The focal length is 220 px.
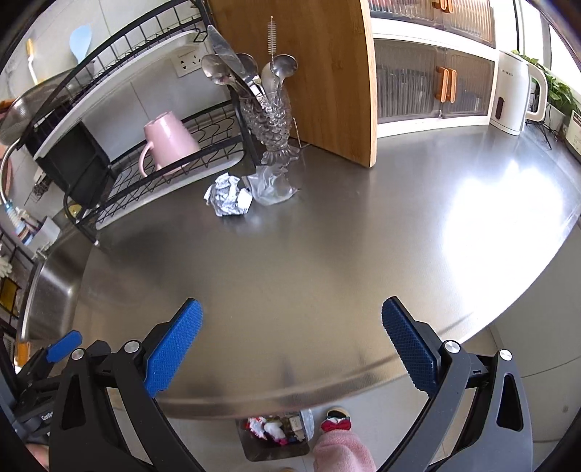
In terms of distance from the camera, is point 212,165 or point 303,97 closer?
point 303,97

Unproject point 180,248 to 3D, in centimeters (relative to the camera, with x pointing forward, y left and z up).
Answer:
(28.9, 15.4, -1.3)

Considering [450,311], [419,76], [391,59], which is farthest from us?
[419,76]

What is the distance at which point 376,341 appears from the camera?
173 mm

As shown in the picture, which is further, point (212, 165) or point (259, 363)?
point (212, 165)

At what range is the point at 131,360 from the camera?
0.056 metres

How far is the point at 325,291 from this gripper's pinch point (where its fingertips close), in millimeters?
92

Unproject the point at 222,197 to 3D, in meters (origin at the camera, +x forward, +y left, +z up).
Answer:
(0.278, 0.087, 0.053)

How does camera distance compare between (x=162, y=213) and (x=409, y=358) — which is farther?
(x=162, y=213)

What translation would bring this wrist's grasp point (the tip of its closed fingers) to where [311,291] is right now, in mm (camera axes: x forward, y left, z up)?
(87, -20, -16)

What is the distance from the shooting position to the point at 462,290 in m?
0.176

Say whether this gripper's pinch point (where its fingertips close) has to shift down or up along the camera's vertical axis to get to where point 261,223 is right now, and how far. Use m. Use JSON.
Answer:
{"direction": "up", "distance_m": 0.057}

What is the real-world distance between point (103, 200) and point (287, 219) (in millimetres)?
482

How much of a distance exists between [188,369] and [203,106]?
539 millimetres

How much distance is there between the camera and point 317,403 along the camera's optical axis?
0.497ft

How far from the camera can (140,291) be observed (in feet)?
0.850

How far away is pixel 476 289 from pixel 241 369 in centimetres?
25.3

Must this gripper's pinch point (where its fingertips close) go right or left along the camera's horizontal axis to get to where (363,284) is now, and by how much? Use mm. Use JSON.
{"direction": "right", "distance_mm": 71}

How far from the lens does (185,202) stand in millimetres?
350

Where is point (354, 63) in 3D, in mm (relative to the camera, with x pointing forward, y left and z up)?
(195, -76, 205)

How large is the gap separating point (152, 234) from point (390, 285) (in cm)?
35.5

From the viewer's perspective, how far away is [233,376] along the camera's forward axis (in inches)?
6.98

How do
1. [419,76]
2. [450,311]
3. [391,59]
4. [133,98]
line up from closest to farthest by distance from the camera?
[450,311] → [391,59] → [419,76] → [133,98]

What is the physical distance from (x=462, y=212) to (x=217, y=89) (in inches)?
21.67

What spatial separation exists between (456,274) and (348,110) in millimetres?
244

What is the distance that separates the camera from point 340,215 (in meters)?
0.267

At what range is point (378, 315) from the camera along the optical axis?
187 millimetres
